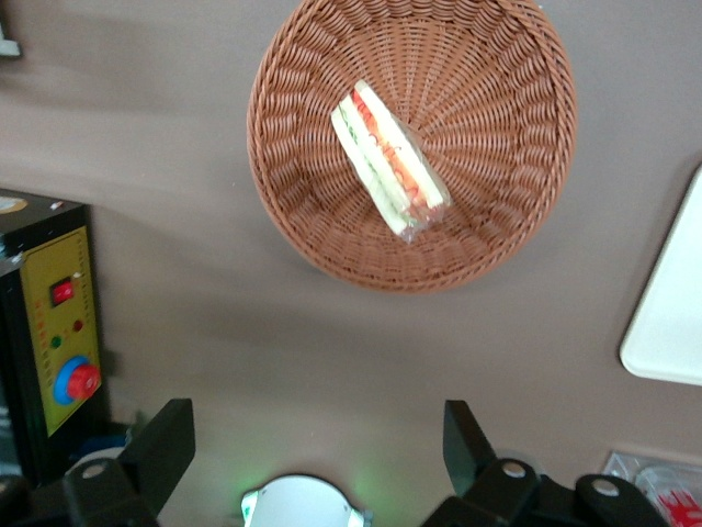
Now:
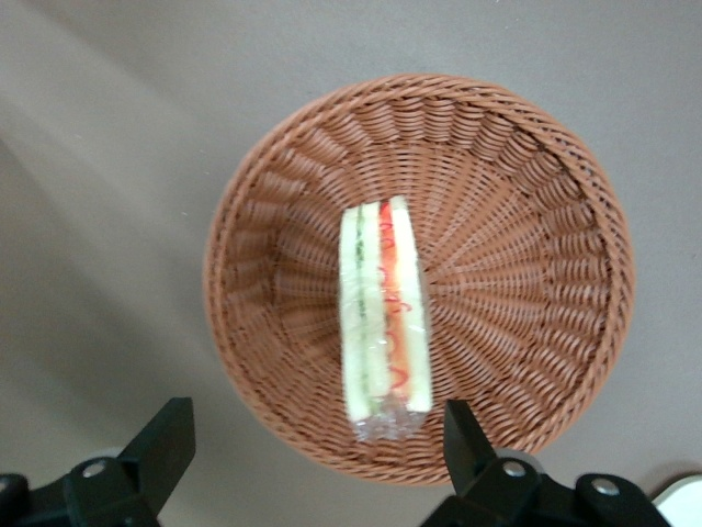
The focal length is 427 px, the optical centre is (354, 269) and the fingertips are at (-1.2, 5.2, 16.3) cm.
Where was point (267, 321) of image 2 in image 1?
[325, 222]
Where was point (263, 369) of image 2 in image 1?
[341, 253]
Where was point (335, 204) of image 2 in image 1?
[324, 115]
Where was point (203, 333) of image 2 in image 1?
[291, 254]
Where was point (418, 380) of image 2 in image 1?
[426, 185]
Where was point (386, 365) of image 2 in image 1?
[402, 189]
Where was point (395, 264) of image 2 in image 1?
[377, 126]
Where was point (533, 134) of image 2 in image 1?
out of view
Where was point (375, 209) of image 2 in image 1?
[349, 99]
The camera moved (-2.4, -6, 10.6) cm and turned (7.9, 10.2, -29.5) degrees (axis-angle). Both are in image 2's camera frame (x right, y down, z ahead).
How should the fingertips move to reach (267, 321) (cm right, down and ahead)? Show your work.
Match in image 1: (325, 222)
Lens distortion: small
With the camera's turn undone = (325, 222) rotated by (-7.9, -10.2, 29.5) degrees = (263, 250)
Disparity in y = 250 - 321 = -71 px
Pixels from centre = 250 - 269 = -19 px
Depth = (focal length * move down - pixels from centre * move ahead) / disparity = (427 * (-6) - (-19) * 10.6) / (-71) = (-2562 - (-201.4)) / (-71) = -2360.6 / (-71) = 33.2 cm
Right of the camera = (x - centre x) * depth / focal length = (267 - 354) * 33.2 / 427 = -6.8 cm
Down from the camera = (y - centre y) * depth / focal length = (321 - 269) * 33.2 / 427 = 4.0 cm
From the fingertips = (right, down, depth) - fingertips = (-6.8, 4.0, 33.2) - (-1.2, 5.2, 16.3) = (-5.6, -1.2, 16.9) cm
If I closed now, would that point be between the fingertips? no
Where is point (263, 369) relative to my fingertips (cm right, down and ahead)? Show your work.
Match in image 1: (341, 253)
Lens distortion: small
With the camera's turn undone = (341, 253) rotated by (-7.9, -10.2, 29.5) degrees = (262, 286)
Disparity in y = 286 - 369 = -83 px
Pixels from centre = 286 - 269 = 17 px
Depth = (focal length * move down - pixels from centre * move ahead) / disparity = (427 * (-6) - 17 * 10.6) / (-83) = (-2562 - 180.2) / (-83) = -2742.2 / (-83) = 33.0 cm
Right of the camera = (x - centre x) * depth / focal length = (263 - 354) * 33.0 / 427 = -7.0 cm
Down from the camera = (y - centre y) * depth / focal length = (369 - 269) * 33.0 / 427 = 7.7 cm
From the fingertips = (right, down, depth) - fingertips = (-7.0, 7.7, 33.0) - (-1.2, 5.2, 16.3) = (-5.8, 2.5, 16.7) cm
If I closed now, would that point be between the fingertips? no
